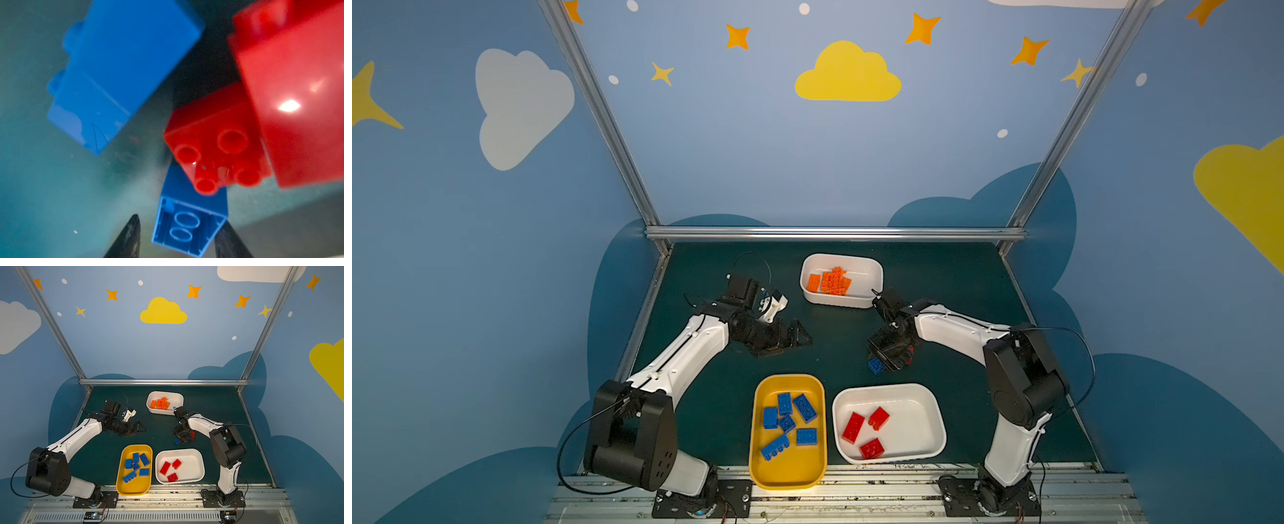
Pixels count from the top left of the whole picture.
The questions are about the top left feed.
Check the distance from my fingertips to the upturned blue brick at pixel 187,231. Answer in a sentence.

The gap from the gripper tips to the upturned blue brick at pixel 187,231 is around 1.5 cm.

